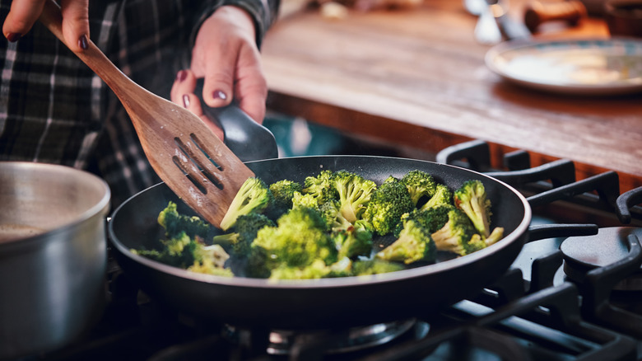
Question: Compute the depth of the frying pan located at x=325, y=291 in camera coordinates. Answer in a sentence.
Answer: The frying pan located at x=325, y=291 is at a depth of 61.2 cm.

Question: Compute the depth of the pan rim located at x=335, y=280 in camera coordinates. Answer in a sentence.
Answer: The pan rim located at x=335, y=280 is at a depth of 62.2 cm.

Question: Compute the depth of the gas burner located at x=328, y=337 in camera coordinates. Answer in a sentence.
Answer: The gas burner located at x=328, y=337 is at a depth of 62.9 cm.

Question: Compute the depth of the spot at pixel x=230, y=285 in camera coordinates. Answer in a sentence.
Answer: The spot at pixel x=230, y=285 is at a depth of 61.6 cm.

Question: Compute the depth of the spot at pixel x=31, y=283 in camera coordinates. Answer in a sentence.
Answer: The spot at pixel x=31, y=283 is at a depth of 61.2 cm.

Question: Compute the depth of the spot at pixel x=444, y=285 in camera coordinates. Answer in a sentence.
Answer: The spot at pixel x=444, y=285 is at a depth of 63.8 cm.

